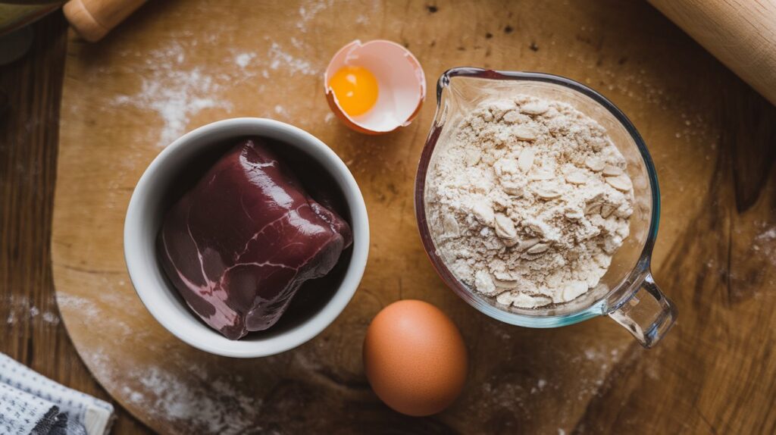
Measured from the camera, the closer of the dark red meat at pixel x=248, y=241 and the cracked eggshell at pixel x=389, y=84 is the dark red meat.
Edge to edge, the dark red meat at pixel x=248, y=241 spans 3 inches.
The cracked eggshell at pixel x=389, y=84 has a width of 2 inches.
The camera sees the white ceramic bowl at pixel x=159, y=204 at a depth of 17 inches.
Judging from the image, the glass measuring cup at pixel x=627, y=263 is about 6 inches long.
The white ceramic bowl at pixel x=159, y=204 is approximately 4 inches in width.
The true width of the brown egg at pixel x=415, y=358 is 2 inches.
